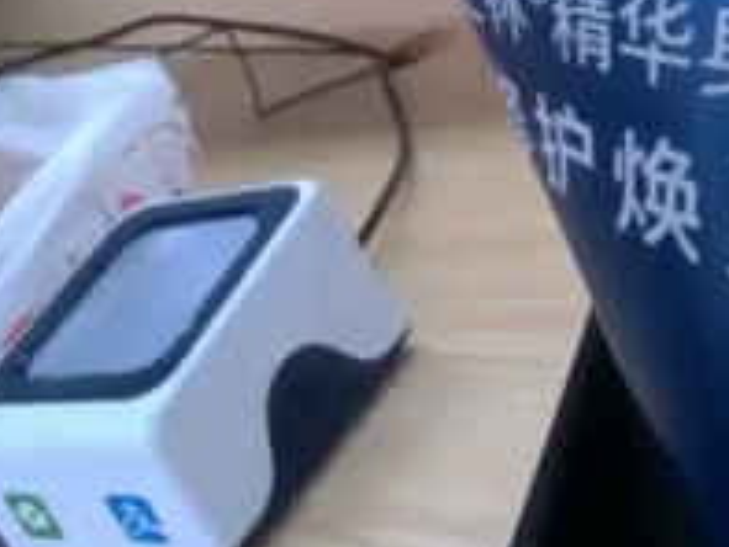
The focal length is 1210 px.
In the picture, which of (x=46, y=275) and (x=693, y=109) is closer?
(x=693, y=109)

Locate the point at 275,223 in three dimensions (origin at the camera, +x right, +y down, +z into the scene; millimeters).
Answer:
(-26, -15, 391)

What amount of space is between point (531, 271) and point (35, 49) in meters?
0.684

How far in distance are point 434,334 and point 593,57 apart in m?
0.366

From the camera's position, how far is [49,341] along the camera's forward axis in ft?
1.365

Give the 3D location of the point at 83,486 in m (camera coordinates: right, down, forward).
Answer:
(-0.077, 0.061, 0.376)

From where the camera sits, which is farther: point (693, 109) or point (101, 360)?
point (101, 360)

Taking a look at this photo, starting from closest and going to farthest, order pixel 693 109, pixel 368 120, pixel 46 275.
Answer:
pixel 693 109, pixel 46 275, pixel 368 120

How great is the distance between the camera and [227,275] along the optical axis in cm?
38.4

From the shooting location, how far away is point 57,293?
0.433 meters

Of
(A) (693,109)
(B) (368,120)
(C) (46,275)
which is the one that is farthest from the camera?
(B) (368,120)

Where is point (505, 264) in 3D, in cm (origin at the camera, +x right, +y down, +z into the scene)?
(5.0, -0.3, 43.9)

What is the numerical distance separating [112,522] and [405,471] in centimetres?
8.3

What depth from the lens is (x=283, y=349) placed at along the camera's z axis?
1.248 ft

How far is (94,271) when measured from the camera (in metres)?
0.432

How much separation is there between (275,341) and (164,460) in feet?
0.162

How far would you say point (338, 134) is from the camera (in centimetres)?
63.8

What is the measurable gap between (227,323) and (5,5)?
72.2 centimetres

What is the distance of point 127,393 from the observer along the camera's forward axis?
1.179ft

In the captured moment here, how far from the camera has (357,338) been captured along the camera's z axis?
15.88 inches

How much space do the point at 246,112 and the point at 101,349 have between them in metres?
0.374

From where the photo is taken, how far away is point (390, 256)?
1.617ft

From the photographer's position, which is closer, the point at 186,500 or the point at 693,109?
the point at 693,109
